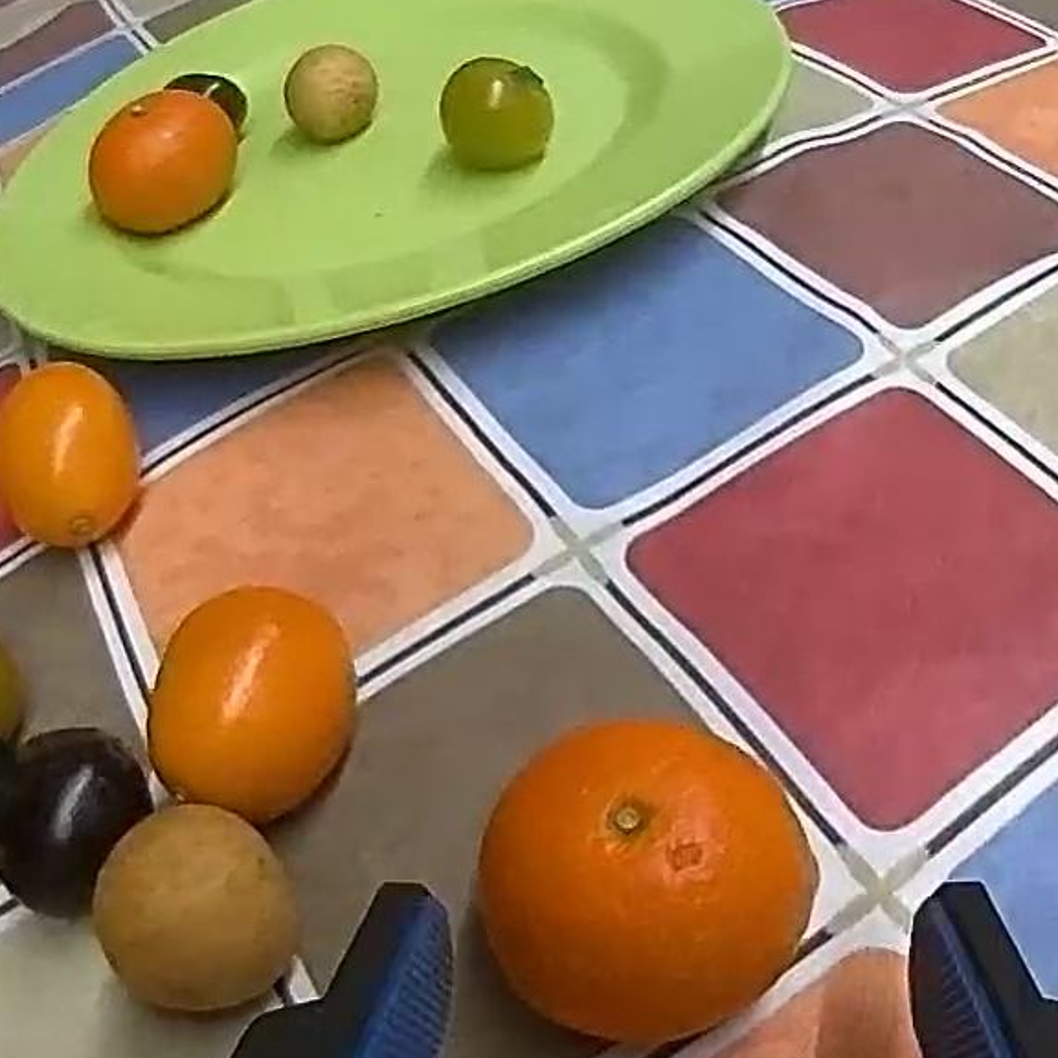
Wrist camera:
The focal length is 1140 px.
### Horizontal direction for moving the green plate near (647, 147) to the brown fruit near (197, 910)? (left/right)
left

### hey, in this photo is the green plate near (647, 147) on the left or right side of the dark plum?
right

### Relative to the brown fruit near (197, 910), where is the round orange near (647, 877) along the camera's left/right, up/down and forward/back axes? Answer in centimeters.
right by 5.7 centimeters, up by 0.9 centimeters, back by 0.9 centimeters

